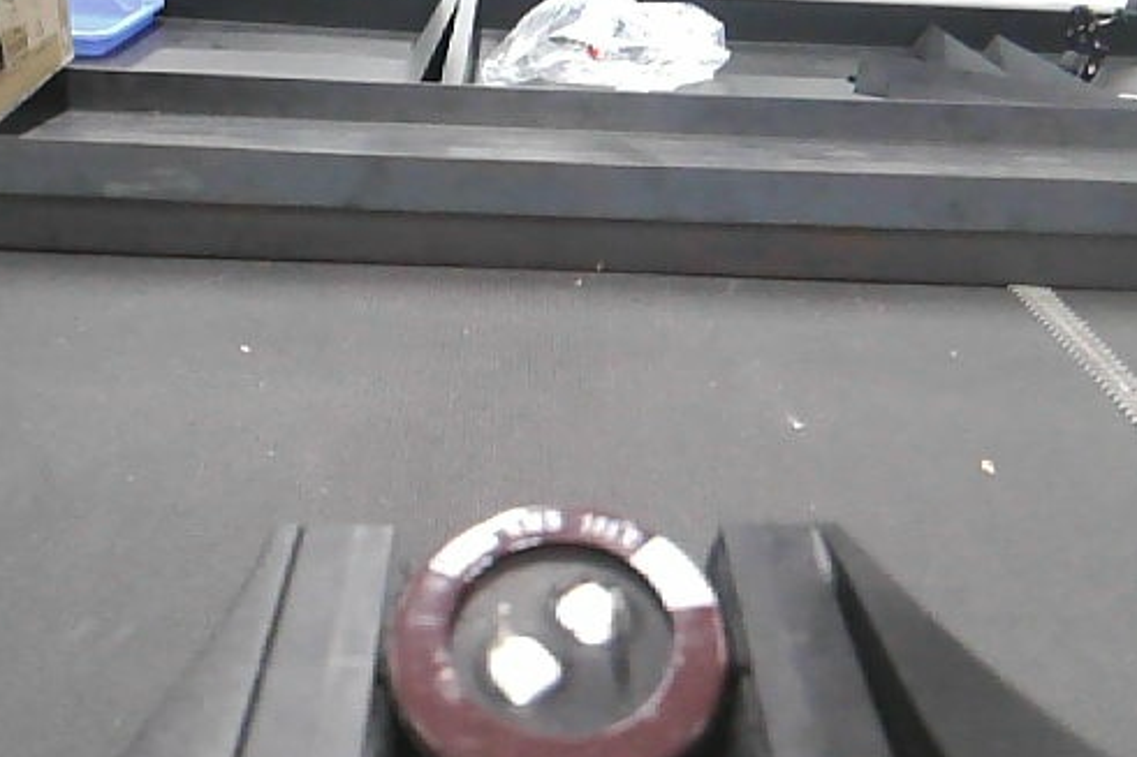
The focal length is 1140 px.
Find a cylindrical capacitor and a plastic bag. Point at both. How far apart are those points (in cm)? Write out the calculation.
Cylindrical capacitor: pixel (559, 663), depth ≈ 9.6 cm
Plastic bag: pixel (589, 38), depth ≈ 141.0 cm
Offset across the image ≈ 35.1 cm
Depth offset = 141.0 - 9.6 = 131.4 cm
Total distance = √(offset across the image² + depth offset²) = √(35.1² + 131.4²) = 136.0 cm
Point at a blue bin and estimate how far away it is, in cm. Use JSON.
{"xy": [105, 19], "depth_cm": 155.6}
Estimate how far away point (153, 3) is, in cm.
164.3
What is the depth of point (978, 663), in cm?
9.8
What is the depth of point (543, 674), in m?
0.096
